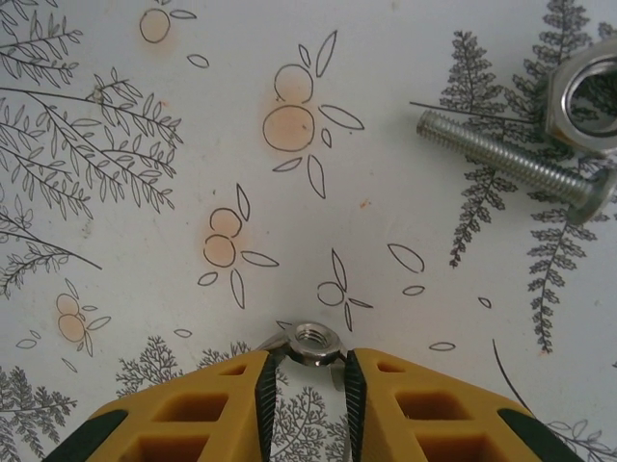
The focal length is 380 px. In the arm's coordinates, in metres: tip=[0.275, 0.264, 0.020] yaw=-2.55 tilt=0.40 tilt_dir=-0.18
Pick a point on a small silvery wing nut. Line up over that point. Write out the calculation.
Small silvery wing nut: pixel (314, 344)
Spot straight below the gripper: (313, 366)
Error right in the picture ~ -0.001 m
Error up in the picture ~ 0.003 m
Picture right, in the arm's axes = (cos(yaw), sin(yaw)) = (cos(-2.55), sin(-2.55)) = (-0.830, -0.558)
Picture up, in the arm's axes = (-sin(yaw), cos(yaw)) = (0.558, -0.830)
Move = error right * picture right + error up * picture up = -0.001 * (-0.830, -0.558) + 0.003 * (0.558, -0.830) = (0.003, -0.002) m
Goal = tip + move = (0.275, 0.264) + (0.003, -0.002) = (0.278, 0.262) m
Length of the move = sqrt(0.003**2 + (-0.002)**2) = 0.004 m
Lined up to begin with (within 0.02 m)? 0.004 < 0.02, so yes
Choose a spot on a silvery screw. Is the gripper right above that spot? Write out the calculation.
Silvery screw: pixel (509, 162)
Spot straight below the gripper: (313, 366)
Error right in the picture ~ 0.041 m
Error up in the picture ~ 0.050 m
Picture right, in the arm's axes = (cos(yaw), sin(yaw)) = (cos(-2.55), sin(-2.55)) = (-0.830, -0.558)
Picture up, in the arm's axes = (-sin(yaw), cos(yaw)) = (0.558, -0.830)
Move = error right * picture right + error up * picture up = 0.041 * (-0.830, -0.558) + 0.050 * (0.558, -0.830) = (-0.006, -0.064) m
Goal = tip + move = (0.275, 0.264) + (-0.006, -0.064) = (0.269, 0.200) m
Length of the move = sqrt((-0.006)**2 + (-0.064)**2) = 0.064 m
Lined up (within 0.02 m)? 0.064 >= 0.02, so no
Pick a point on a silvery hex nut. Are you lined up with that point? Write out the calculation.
Silvery hex nut: pixel (584, 94)
Spot straight below the gripper: (313, 366)
Error right in the picture ~ 0.054 m
Error up in the picture ~ 0.062 m
Picture right, in the arm's axes = (cos(yaw), sin(yaw)) = (cos(-2.55), sin(-2.55)) = (-0.830, -0.558)
Picture up, in the arm's axes = (-sin(yaw), cos(yaw)) = (0.558, -0.830)
Move = error right * picture right + error up * picture up = 0.054 * (-0.830, -0.558) + 0.062 * (0.558, -0.830) = (-0.010, -0.082) m
Goal = tip + move = (0.275, 0.264) + (-0.010, -0.082) = (0.265, 0.182) m
Length of the move = sqrt((-0.010)**2 + (-0.082)**2) = 0.083 m
Lined up (within 0.02 m)? 0.083 >= 0.02, so no
